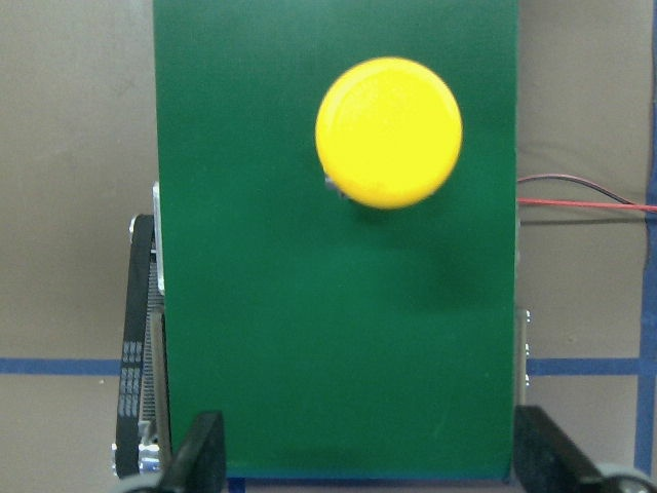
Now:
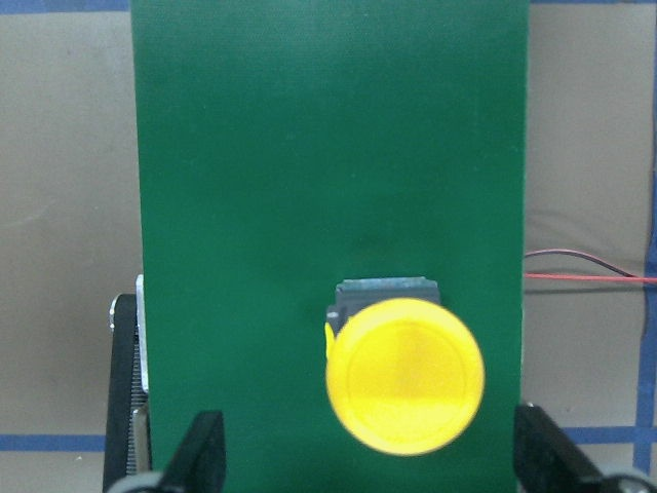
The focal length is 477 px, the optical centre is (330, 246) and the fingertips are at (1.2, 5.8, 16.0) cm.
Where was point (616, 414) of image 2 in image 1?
[619, 346]
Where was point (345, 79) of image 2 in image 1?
out of view
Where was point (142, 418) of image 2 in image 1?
[158, 315]
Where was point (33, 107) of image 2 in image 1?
[61, 46]
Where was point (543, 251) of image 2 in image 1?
[542, 175]
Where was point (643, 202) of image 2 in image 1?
[643, 134]
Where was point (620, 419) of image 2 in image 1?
[623, 351]
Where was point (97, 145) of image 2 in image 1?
[119, 81]
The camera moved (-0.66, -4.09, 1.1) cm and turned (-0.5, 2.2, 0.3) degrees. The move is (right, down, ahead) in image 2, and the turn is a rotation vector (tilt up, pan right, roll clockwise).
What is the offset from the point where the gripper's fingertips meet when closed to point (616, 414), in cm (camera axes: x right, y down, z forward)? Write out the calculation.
Same point in image 1: (619, 346)
Lens distortion: small
Corrected for the turn = (619, 346) rotated by (0.5, -2.2, -0.3) degrees = (595, 338)
Parallax in y = 338 - 414 = -76 px
Pixels from centre = 338 - 246 = 92 px
Depth = (focal length * move down - pixels from centre * move ahead) / parallax = (477 * (-4.09) - 92 * 1.1) / (-76) = (-1950.93 - 101.2) / (-76) = -2052.13 / (-76) = 27.0 cm
Right of the camera = (x - centre x) * depth / focal length = (616 - 330) * 27.0 / 477 = 16.2 cm
Down from the camera = (y - centre y) * depth / focal length = (414 - 246) * 27.0 / 477 = 9.5 cm
Offset = (right, down, depth) - fingertips = (16.2, 9.5, 27.0) - (1.2, 5.8, 16.0) = (15.0, 3.7, 11.0) cm
Would closing now pinch that exact spot? no
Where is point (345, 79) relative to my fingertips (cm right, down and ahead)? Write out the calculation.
Same point in image 1: out of view, so can't triangulate
Estimated depth ~ 17.9 cm
Right of the camera = (x - centre x) * depth / focal length = (345 - 330) * 17.9 / 477 = 0.6 cm
Down from the camera = (y - centre y) * depth / focal length = (79 - 246) * 17.9 / 477 = -6.3 cm
Offset = (right, down, depth) - fingertips = (0.6, -6.3, 17.9) - (1.2, 5.8, 16.0) = (-0.6, -12.1, 1.9) cm
Would closing now pinch that exact spot? no
